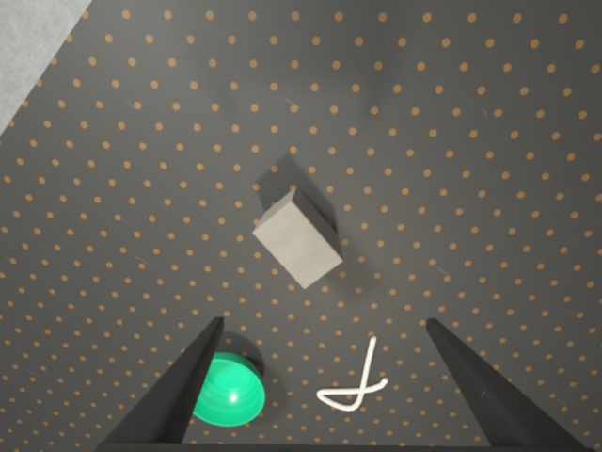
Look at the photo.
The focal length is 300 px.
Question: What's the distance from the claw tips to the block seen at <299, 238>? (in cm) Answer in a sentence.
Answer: The gap is 10.8 cm.

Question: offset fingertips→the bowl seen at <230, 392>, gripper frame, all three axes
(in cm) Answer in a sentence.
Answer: Head 9.4 cm to the left, 21.2 cm down and 16.7 cm forward.

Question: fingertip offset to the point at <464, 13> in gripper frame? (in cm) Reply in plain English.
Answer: Approximately 11.7 cm to the right, 16.9 cm up and 16.6 cm forward.

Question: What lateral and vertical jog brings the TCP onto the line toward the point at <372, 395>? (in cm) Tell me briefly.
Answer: 7.1 cm to the right and 21.5 cm down.

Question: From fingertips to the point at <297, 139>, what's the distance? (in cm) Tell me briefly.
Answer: 18.6 cm from the fingertips.

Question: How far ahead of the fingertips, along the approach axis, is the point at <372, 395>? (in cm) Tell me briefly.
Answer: Roughly 16.7 cm.

